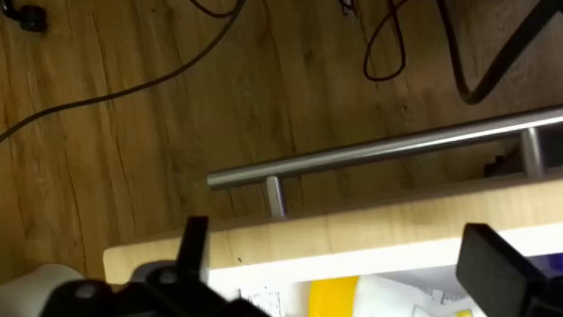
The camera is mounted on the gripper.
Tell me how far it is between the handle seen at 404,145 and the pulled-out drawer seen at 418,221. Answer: approx 2.1 in
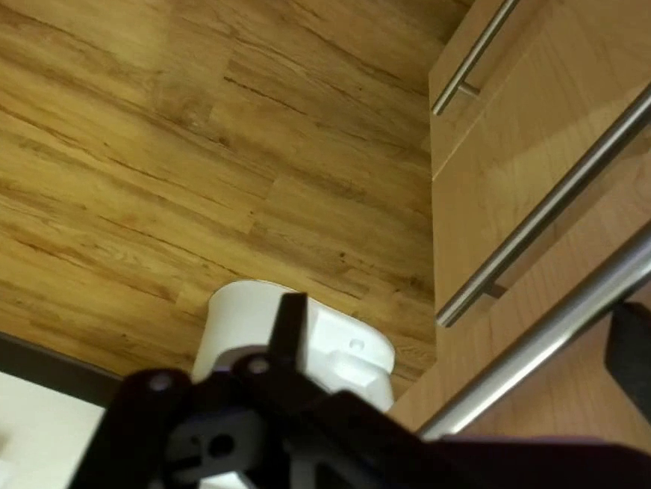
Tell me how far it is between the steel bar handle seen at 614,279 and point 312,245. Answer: approx 40.6 in
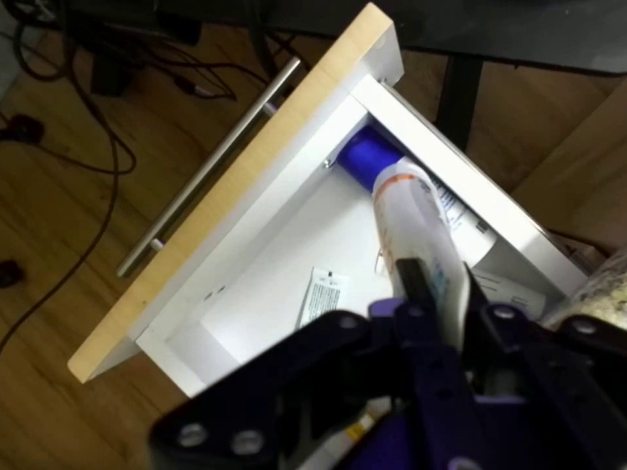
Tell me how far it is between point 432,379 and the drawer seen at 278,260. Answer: approx 11.8 in
